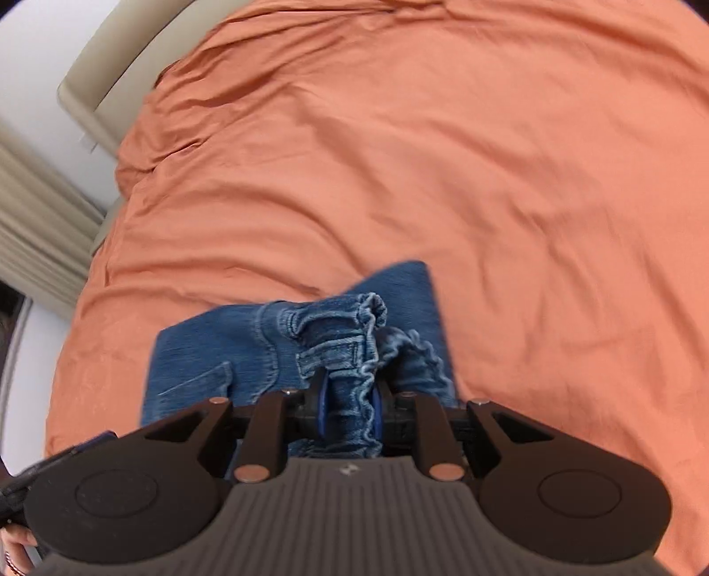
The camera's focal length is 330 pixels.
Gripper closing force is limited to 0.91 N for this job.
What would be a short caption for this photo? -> Gripper handling blue clothing on a bed
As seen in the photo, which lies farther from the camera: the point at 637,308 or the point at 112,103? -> The point at 112,103
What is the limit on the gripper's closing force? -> 0.91 N
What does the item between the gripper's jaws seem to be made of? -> It seems to be made of denim or a similar woven fabric.
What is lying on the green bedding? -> The bedding is orange; a blue garment lies there.
